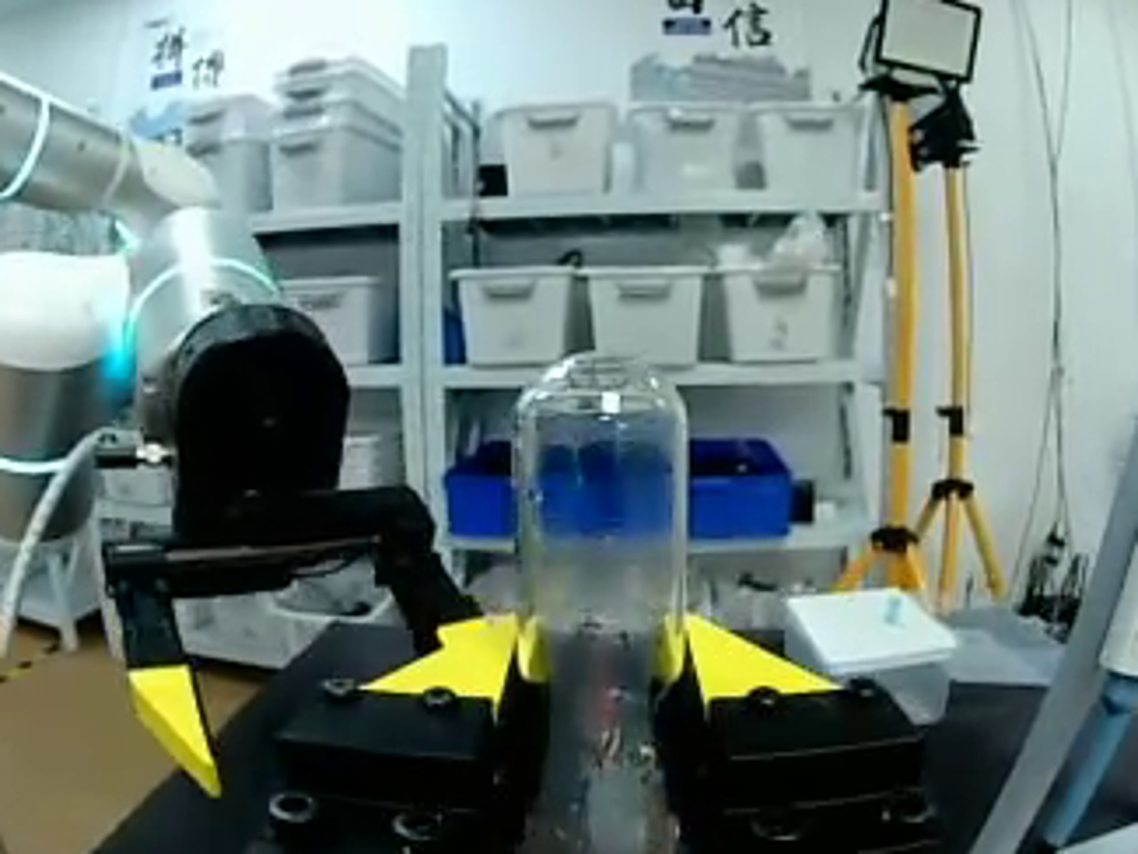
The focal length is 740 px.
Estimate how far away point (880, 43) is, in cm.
148.3
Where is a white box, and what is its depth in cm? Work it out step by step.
Location: (642, 306)
Opposite edges: (593, 316), (698, 316)
Apparent size = 698 - 593 = 105 px
Physical size ≈ 24.4 cm
Distance from the camera = focal length × physical size / apparent size = 740 × 24.4 / 105 = 172.0 cm
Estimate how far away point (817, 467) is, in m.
2.287
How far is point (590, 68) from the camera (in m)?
2.316
